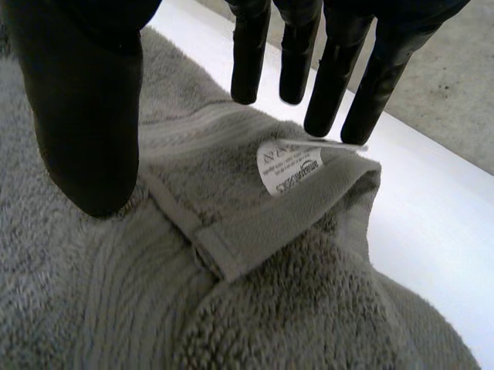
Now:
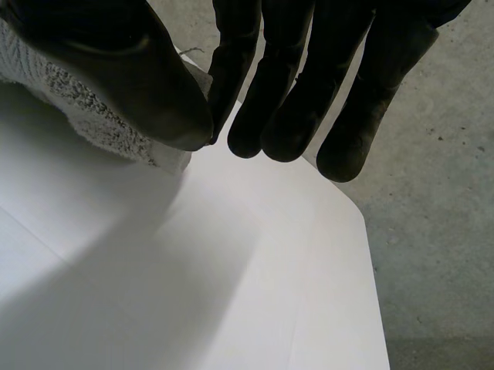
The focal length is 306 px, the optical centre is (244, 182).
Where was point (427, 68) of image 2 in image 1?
out of view
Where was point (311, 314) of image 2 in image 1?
out of view
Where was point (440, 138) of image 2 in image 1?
out of view
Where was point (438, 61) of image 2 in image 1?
out of view
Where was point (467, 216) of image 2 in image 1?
out of view
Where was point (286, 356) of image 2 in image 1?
out of view
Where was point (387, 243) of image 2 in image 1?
out of view
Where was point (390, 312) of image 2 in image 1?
out of view
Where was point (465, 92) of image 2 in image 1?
out of view
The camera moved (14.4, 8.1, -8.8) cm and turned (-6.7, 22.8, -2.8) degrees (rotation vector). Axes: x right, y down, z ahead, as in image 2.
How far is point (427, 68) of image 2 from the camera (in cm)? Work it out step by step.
Same point in image 1: out of view, so can't triangulate
Depth by eye ~ 55.2 cm
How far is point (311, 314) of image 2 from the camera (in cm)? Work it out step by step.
Same point in image 1: out of view, so can't triangulate
Depth by eye ~ 30.3 cm
